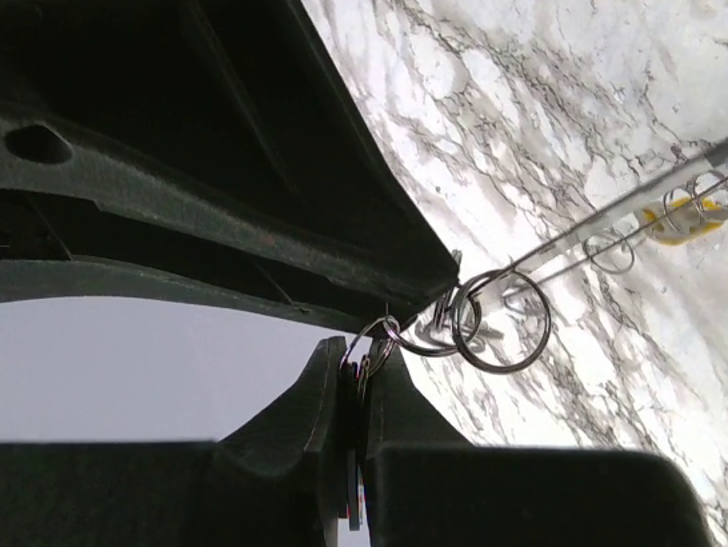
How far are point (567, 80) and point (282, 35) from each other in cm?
25.8

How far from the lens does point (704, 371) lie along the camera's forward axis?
11.82 inches

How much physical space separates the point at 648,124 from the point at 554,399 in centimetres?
24.5

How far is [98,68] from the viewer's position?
0.104 m

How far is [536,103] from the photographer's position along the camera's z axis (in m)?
0.351

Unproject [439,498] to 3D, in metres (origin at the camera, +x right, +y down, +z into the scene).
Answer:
(0.005, 0.014, 0.031)

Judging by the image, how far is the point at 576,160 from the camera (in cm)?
33.6

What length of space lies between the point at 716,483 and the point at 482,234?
0.249 meters

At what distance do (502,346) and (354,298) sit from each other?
15.09 inches

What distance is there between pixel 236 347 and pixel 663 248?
53.5 centimetres

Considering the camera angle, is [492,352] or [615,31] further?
[492,352]

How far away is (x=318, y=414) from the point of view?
0.091 meters

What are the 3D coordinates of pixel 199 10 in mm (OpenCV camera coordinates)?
(-34, -54, 110)

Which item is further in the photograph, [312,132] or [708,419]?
[708,419]

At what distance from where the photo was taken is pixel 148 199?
0.321 feet

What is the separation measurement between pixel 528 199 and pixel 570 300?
82mm

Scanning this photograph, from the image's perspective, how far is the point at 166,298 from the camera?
0.127m

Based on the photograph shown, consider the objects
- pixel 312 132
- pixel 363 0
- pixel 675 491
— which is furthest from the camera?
pixel 363 0

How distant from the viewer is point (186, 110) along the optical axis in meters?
0.108

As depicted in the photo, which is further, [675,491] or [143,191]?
[143,191]

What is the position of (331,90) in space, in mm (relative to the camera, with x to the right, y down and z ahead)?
(-7, -41, 119)

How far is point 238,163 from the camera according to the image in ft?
0.354

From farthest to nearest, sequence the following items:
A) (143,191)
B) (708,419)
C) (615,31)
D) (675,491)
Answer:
(708,419)
(615,31)
(143,191)
(675,491)
